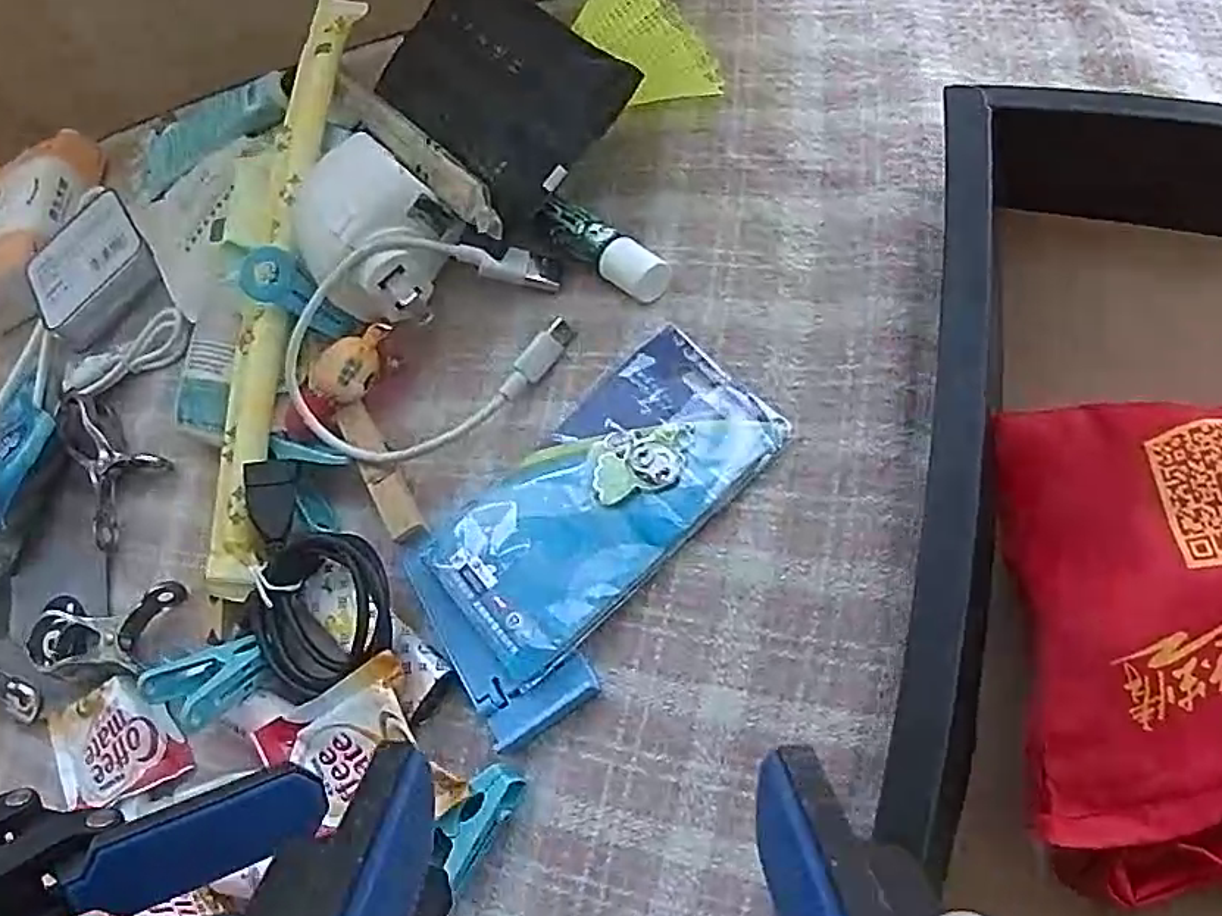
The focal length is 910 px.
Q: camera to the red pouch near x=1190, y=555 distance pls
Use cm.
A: In camera coordinates, the red pouch near x=1190, y=555 has a depth of 16.2 cm.
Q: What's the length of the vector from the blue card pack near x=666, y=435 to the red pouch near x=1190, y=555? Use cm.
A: The Euclidean distance from the blue card pack near x=666, y=435 to the red pouch near x=1190, y=555 measures 15.1 cm.
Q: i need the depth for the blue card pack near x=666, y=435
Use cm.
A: The blue card pack near x=666, y=435 is at a depth of 26.5 cm.
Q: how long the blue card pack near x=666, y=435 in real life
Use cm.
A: The real-world length of the blue card pack near x=666, y=435 comes to approximately 10.7 cm.
